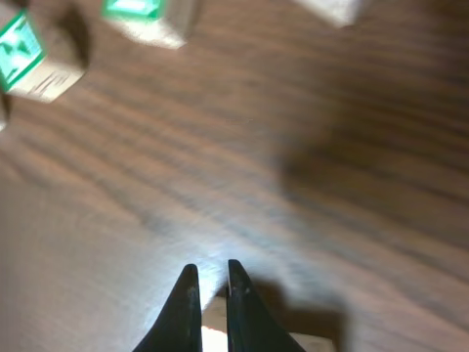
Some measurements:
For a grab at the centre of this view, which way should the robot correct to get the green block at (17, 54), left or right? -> Left.
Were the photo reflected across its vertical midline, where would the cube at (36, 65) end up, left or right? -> Right.
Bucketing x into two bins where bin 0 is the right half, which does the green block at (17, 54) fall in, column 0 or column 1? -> Column 1.
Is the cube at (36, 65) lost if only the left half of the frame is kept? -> No.
